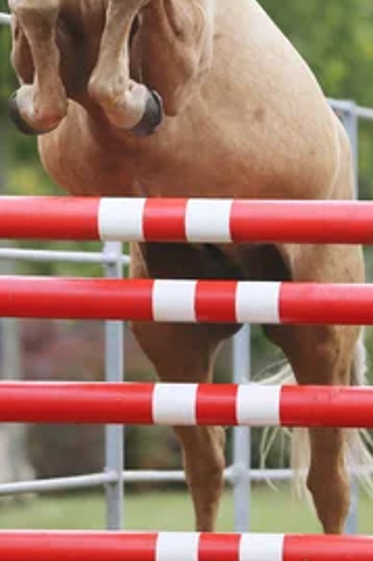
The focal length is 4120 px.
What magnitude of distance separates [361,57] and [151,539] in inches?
994

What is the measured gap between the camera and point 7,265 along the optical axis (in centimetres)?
3902

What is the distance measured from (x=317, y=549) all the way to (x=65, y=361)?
2667 cm

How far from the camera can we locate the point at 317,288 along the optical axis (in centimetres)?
1000

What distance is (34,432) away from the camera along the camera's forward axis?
33.5 meters

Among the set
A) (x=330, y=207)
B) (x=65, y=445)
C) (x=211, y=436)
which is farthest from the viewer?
(x=65, y=445)

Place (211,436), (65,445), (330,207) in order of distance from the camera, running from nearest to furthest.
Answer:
1. (330,207)
2. (211,436)
3. (65,445)

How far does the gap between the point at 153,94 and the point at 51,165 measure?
41.5 inches

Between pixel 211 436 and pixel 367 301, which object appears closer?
pixel 367 301

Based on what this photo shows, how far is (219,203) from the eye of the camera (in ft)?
32.1

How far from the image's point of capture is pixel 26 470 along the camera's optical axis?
31.0 m

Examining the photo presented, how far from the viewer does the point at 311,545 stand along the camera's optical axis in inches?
396

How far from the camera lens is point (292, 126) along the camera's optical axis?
36.2 ft

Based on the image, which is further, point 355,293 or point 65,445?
point 65,445

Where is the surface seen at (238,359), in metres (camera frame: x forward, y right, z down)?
(17.04, 0.22, 0.33)

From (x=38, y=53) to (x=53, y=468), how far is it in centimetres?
2378

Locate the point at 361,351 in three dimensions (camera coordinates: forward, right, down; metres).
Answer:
(13.36, 0.57, 0.23)

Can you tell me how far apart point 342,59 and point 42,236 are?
82.9ft

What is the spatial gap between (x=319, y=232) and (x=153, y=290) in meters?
0.55

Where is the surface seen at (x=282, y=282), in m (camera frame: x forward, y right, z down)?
(10.65, 0.25, 0.01)

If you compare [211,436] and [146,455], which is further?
[146,455]

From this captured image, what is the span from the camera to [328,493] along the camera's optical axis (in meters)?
12.7

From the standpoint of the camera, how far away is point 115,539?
10191 mm
